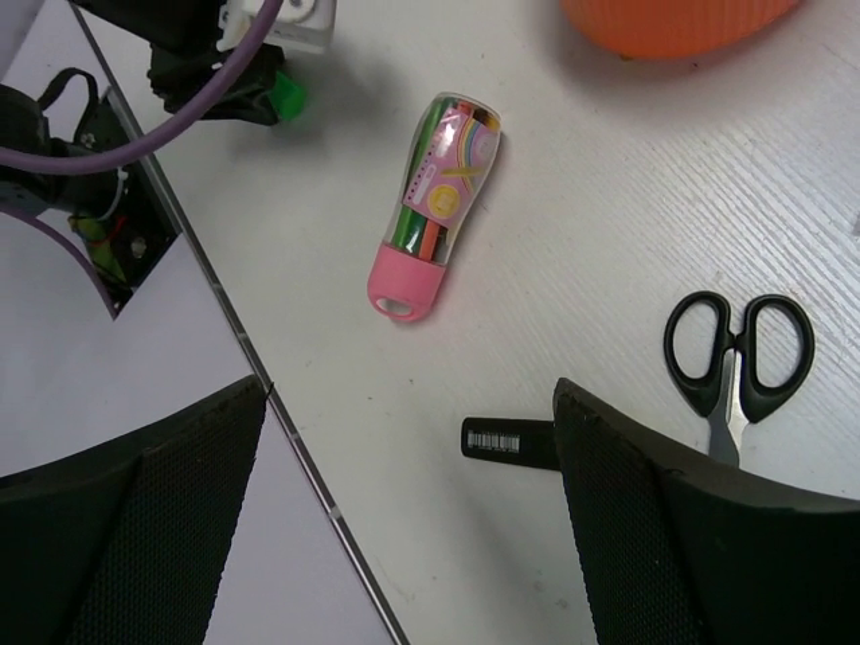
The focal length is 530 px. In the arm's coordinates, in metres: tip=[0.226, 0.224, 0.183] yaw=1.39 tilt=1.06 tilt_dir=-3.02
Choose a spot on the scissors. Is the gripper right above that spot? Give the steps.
Scissors: pixel (730, 395)
Where the gripper would land: (561, 387)
Error right in the image ≈ 0.084 m
Error up in the image ≈ -0.003 m
Image right, in the arm's axes = (cos(yaw), sin(yaw)) = (cos(1.39), sin(1.39)) = (0.180, 0.984)
Image up, in the arm's axes = (-sin(yaw), cos(yaw)) = (-0.984, 0.180)
Move = error right * image right + error up * image up = 0.084 * (0.180, 0.984) + (-0.003) * (-0.984, 0.180) = (0.018, 0.082) m
Target = tip + move = (0.226, 0.224) + (0.018, 0.082) = (0.244, 0.306) m
Length of the move = sqrt(0.018^2 + 0.082^2) = 0.084 m
Lined up (within 0.02 m)? 0.084 >= 0.02, so no
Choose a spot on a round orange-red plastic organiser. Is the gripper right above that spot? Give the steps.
Round orange-red plastic organiser: pixel (634, 27)
Where the gripper would land: (561, 387)
Error right in the image ≈ 0.051 m
Error up in the image ≈ 0.169 m
Image right, in the arm's axes = (cos(yaw), sin(yaw)) = (cos(1.39), sin(1.39)) = (0.180, 0.984)
Image up, in the arm's axes = (-sin(yaw), cos(yaw)) = (-0.984, 0.180)
Move = error right * image right + error up * image up = 0.051 * (0.180, 0.984) + 0.169 * (-0.984, 0.180) = (-0.157, 0.081) m
Target = tip + move = (0.226, 0.224) + (-0.157, 0.081) = (0.069, 0.305) m
Length of the move = sqrt((-0.157)^2 + 0.081^2) = 0.177 m
Lined up (within 0.02 m)? 0.177 >= 0.02, so no
